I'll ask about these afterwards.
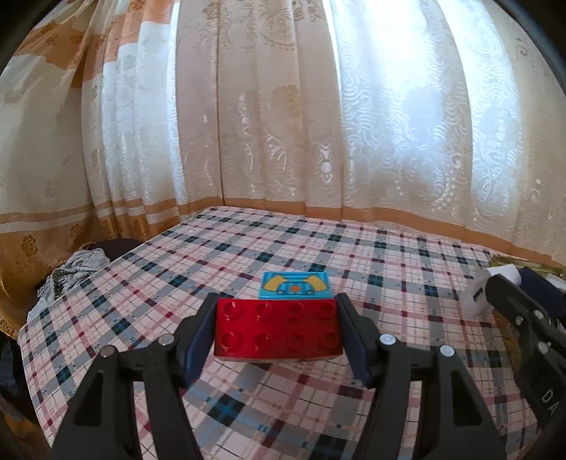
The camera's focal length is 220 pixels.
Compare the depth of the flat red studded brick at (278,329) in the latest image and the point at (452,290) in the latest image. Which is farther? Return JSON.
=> {"result": "point at (452,290) in the latest image"}
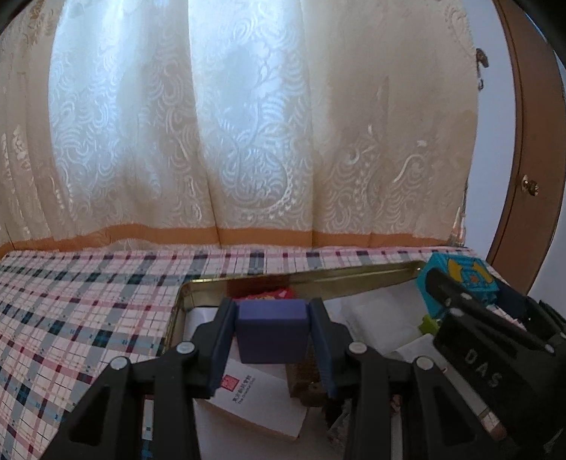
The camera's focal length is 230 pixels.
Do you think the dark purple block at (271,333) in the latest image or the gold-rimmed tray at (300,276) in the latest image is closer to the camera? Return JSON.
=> {"result": "dark purple block"}
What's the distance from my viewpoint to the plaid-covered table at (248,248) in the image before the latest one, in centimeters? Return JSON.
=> {"result_cm": 36.3}
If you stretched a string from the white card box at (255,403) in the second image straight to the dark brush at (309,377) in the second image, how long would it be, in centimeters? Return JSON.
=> {"result_cm": 3.9}
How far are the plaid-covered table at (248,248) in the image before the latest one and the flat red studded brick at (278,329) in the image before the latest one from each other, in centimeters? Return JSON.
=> {"result_cm": 27.4}
